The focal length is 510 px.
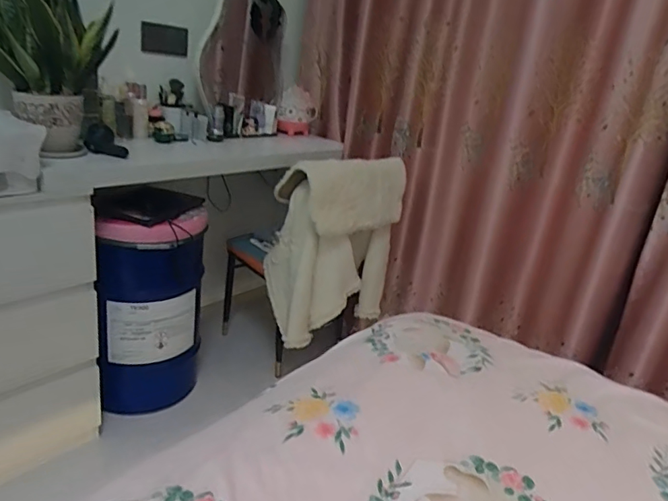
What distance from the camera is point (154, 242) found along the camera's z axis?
1.326 metres

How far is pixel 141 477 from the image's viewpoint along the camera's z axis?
0.722m

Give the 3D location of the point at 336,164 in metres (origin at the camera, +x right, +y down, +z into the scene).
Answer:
(0.007, -0.254, 1.493)

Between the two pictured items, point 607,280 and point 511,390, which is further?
point 607,280

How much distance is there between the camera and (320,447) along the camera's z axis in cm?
79.8

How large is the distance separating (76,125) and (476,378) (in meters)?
1.051

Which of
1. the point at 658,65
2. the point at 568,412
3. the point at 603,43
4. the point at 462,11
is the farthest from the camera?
the point at 462,11

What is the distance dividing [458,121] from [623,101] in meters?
0.504

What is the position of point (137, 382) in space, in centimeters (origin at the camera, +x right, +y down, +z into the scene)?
(-58.1, 38.8, 149.2)

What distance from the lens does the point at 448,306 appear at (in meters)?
1.881

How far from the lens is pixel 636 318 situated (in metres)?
1.429

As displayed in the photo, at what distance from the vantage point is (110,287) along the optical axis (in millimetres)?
1340

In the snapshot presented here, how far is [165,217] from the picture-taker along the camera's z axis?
135.4 centimetres

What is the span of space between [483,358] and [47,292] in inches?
38.99

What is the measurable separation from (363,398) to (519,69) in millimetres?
1197

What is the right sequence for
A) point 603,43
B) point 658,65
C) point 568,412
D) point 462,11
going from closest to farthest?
point 568,412
point 658,65
point 603,43
point 462,11

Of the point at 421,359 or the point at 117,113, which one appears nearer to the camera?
the point at 421,359

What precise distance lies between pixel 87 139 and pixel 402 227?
1.176 meters

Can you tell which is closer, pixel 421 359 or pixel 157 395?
pixel 421 359

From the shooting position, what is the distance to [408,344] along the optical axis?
1101mm

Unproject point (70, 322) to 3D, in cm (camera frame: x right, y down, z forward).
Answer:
(-62.4, 17.0, 119.8)

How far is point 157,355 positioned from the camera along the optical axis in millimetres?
1471

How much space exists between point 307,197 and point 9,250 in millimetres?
757
